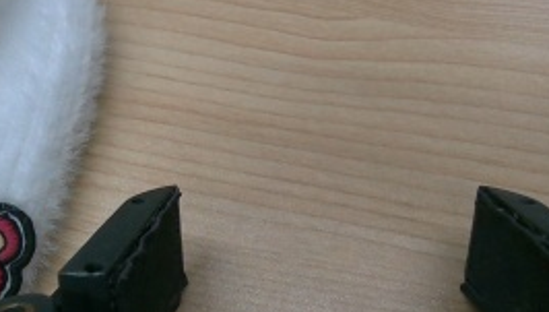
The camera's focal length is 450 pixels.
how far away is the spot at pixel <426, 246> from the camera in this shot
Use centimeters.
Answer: 10.4
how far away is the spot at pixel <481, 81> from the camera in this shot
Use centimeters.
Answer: 13.3
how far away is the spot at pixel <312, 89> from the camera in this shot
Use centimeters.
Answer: 13.4
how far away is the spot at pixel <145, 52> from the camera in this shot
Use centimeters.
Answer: 14.5
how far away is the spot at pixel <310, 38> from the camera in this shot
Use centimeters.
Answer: 14.6
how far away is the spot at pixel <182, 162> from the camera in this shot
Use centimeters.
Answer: 12.1
